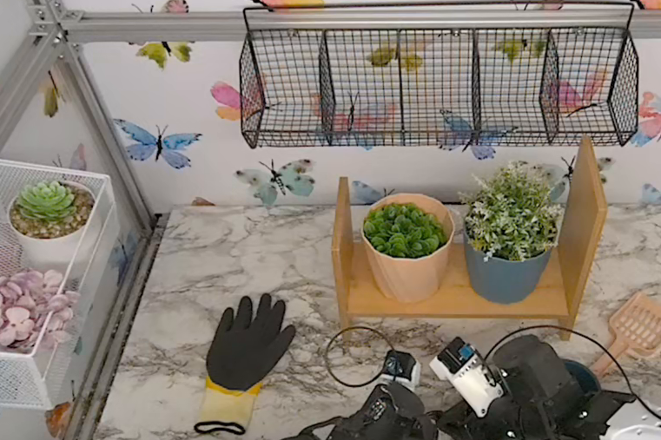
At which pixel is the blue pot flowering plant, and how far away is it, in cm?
(511, 219), 90.2 cm
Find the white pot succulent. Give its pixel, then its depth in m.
(48, 221), 0.727 m
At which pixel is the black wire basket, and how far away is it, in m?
(571, 75), 0.996 m
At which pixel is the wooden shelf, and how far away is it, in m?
(590, 187), 0.856 m
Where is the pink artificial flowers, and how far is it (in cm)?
(27, 308), 63.9 cm
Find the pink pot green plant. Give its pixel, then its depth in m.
(407, 239), 0.930 m
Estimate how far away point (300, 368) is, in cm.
102.3
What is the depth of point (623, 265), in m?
1.16
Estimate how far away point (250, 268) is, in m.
1.15
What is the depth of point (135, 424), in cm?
97.1
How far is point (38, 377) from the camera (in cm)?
63.7
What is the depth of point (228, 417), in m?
0.96
